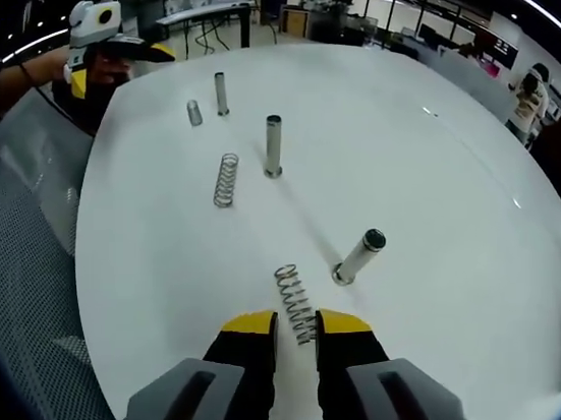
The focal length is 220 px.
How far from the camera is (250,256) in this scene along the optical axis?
0.147 m

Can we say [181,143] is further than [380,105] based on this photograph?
No

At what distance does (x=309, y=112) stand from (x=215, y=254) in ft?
0.715

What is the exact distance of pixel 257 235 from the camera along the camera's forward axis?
0.157 meters

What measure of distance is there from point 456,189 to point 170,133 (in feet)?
1.189

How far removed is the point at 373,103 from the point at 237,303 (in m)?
0.348

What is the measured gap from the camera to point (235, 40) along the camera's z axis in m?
2.837

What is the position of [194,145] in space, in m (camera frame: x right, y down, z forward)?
(-0.095, -0.071, 0.219)

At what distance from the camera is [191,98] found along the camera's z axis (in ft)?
0.969

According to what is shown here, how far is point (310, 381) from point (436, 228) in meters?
0.170

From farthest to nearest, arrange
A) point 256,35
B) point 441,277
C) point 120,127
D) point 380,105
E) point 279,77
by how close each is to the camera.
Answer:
point 256,35 → point 279,77 → point 380,105 → point 120,127 → point 441,277

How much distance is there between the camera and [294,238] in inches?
6.17

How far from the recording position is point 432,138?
260mm

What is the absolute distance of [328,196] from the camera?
181 mm

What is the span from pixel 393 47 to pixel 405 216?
5039mm

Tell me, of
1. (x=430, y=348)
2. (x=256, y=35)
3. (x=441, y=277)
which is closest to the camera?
(x=430, y=348)

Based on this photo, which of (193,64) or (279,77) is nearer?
(279,77)

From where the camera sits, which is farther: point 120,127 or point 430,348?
point 120,127

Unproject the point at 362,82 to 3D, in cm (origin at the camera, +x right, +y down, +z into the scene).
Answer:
(16.6, -26.4, 36.4)

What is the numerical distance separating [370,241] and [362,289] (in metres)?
0.056

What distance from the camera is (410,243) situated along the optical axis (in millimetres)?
155

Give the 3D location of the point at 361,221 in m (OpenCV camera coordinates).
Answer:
(0.066, 0.009, 0.167)

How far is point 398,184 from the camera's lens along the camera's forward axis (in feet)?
0.638
